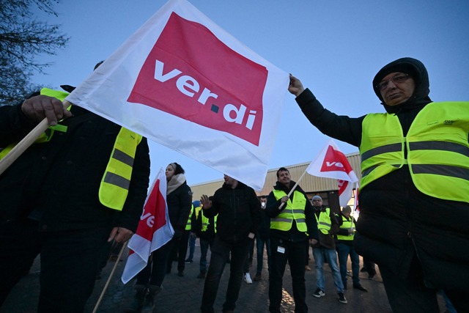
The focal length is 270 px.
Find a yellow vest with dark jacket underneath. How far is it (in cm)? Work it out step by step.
Location: (422, 149)
Endpoints: (361, 143), (468, 154)
Span in pixels = sqrt((468 - 361)**2 + (154 - 143)**2) = 108 px
Physical span ~ 47.0 cm
Depth = focal length * physical span / span in pixels = 270 * 47.0 / 108 = 117.5 cm
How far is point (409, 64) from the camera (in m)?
1.35
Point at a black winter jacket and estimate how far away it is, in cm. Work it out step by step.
Location: (235, 212)
Endpoints: (235, 242), (238, 182)
Span in pixels = sqrt((238 - 235)**2 + (242 - 182)**2) = 60 px
Physical span ~ 57.9 cm
Depth = focal length * physical span / span in pixels = 270 * 57.9 / 60 = 260.6 cm
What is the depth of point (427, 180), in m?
1.10
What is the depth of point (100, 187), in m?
1.27
